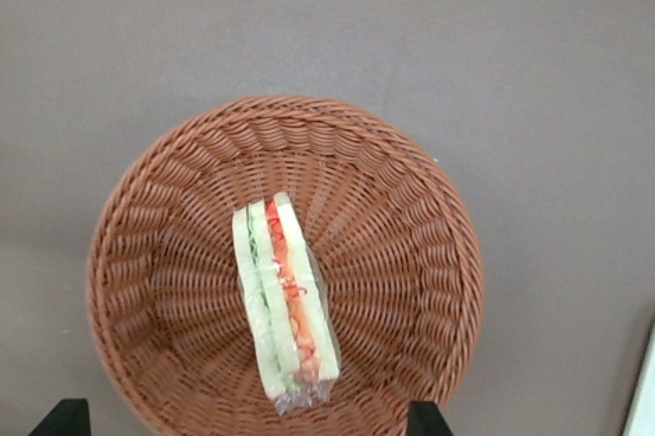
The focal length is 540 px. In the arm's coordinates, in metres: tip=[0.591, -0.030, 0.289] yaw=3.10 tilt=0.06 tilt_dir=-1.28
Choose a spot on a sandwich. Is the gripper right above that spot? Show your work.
Sandwich: pixel (284, 306)
Where the gripper would land: (279, 283)
Offset right in the image ≈ 0.004 m
Offset up in the image ≈ -0.013 m
Image right, in the arm's axes = (cos(yaw), sin(yaw)) = (cos(3.10), sin(3.10)) = (-0.999, 0.042)
Image up, in the arm's axes = (-sin(yaw), cos(yaw)) = (-0.042, -0.999)
Move = offset right · image right + offset up · image up = 0.004 · (-0.999, 0.042) + (-0.013) · (-0.042, -0.999) = (-0.003, 0.013) m
Target = tip + move = (0.591, -0.030) + (-0.003, 0.013) = (0.588, -0.017) m
Length of the move = √((-0.003)² + 0.013²) = 0.013 m
Lined up (within 0.02 m)? 0.013 < 0.02, so yes
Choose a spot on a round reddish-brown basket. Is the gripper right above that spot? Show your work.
Round reddish-brown basket: pixel (150, 313)
Where the gripper would land: (279, 283)
Offset right in the image ≈ -0.109 m
Offset up in the image ≈ -0.039 m
Image right, in the arm's axes = (cos(yaw), sin(yaw)) = (cos(3.10), sin(3.10)) = (-0.999, 0.042)
Image up, in the arm's axes = (-sin(yaw), cos(yaw)) = (-0.042, -0.999)
Move = offset right · image right + offset up · image up = -0.109 · (-0.999, 0.042) + (-0.039) · (-0.042, -0.999) = (0.111, 0.034) m
Target = tip + move = (0.591, -0.030) + (0.111, 0.034) = (0.702, 0.004) m
Length of the move = √(0.111² + 0.034²) = 0.116 m
Lined up (within 0.02 m)? 0.116 ≥ 0.02, so no
